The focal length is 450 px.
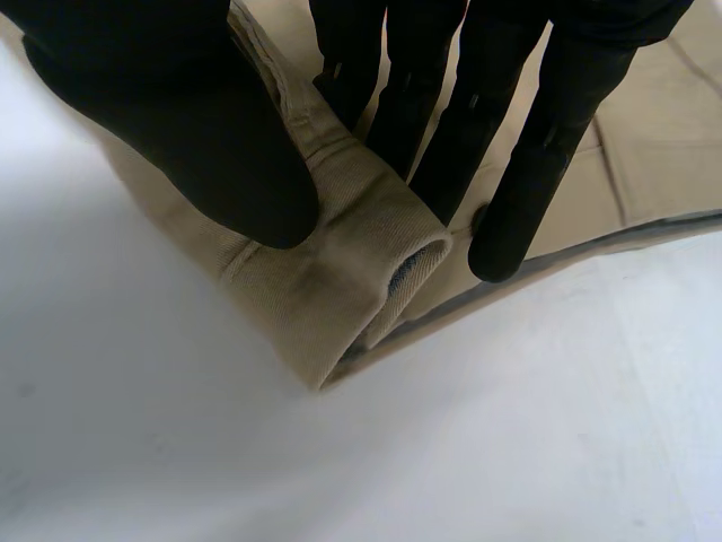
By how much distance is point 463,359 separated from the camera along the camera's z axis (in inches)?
6.63

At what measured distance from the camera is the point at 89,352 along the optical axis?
143 millimetres

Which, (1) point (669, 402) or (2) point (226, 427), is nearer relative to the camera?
(2) point (226, 427)

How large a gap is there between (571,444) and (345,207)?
141 mm

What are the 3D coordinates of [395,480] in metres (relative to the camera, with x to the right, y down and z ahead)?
(0.014, 0.075, 0.156)

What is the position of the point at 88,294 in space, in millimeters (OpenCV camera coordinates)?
(-91, 9, 149)

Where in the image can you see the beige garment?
(339, 282)

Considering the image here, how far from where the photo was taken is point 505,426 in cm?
16.7

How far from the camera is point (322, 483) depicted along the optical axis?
15.1 centimetres

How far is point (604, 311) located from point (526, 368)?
59mm

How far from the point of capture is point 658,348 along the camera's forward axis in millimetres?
216

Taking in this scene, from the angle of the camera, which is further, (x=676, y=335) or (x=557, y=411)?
(x=676, y=335)

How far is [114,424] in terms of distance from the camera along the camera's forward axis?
14.3cm

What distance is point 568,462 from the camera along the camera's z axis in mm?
175

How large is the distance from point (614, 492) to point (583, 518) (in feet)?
0.069

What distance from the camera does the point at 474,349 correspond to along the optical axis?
0.561 ft
